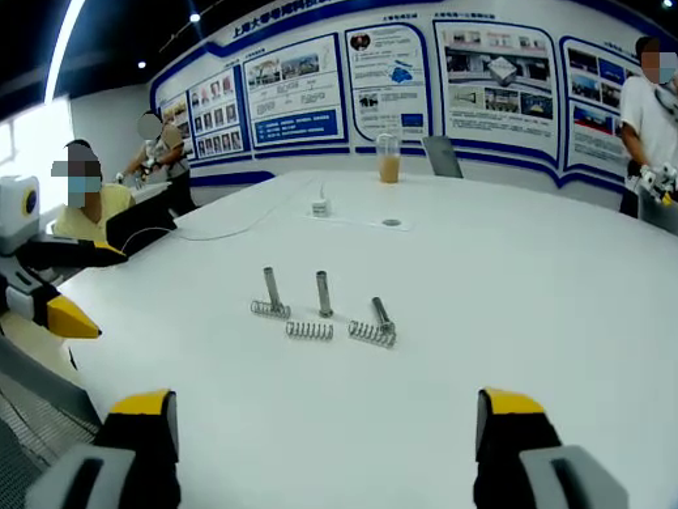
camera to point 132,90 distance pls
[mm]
Around 3091 mm
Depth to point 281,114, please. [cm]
Around 251.9 cm
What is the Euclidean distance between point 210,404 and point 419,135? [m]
Around 2.269 m
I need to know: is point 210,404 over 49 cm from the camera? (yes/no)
No
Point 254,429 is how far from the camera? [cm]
Around 18.9 cm
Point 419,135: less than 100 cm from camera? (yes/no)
No
